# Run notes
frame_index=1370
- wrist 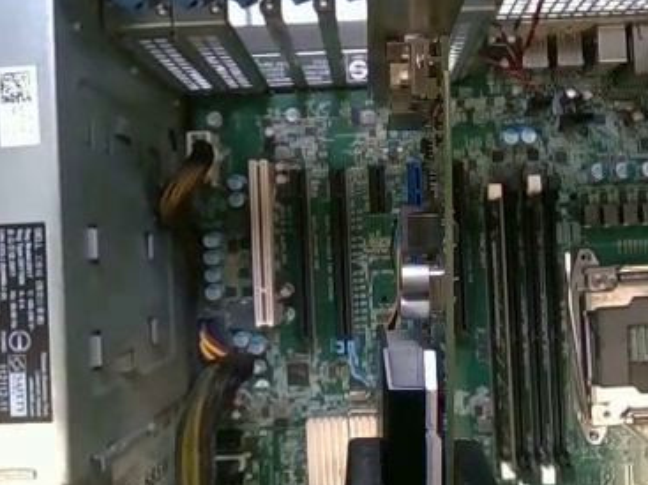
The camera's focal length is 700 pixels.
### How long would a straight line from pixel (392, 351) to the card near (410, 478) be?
0.027 meters.

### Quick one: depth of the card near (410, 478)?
0.139 meters.

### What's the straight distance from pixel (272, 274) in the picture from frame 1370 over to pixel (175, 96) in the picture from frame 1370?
0.103 meters.

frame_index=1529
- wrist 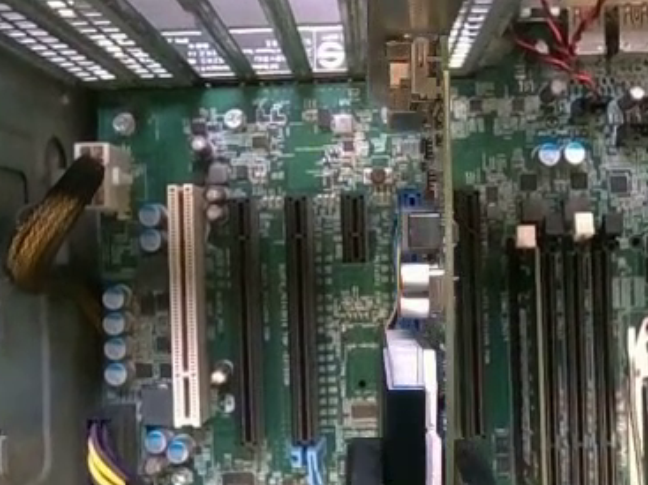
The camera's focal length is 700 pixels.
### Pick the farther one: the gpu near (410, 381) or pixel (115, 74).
Pixel (115, 74).

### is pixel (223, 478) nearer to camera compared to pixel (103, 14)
No.

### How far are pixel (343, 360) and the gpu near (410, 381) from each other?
0.112 meters.

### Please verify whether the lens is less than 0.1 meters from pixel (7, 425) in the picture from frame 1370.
No.

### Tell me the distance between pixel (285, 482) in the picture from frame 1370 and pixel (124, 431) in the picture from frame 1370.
0.120 meters.

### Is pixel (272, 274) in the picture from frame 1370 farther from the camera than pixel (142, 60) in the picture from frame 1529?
Yes.

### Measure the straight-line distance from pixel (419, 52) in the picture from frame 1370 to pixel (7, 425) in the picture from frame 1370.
0.176 meters.

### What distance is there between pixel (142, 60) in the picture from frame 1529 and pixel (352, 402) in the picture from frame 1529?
0.139 meters.

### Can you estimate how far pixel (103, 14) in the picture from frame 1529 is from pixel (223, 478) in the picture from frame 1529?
0.165 meters.

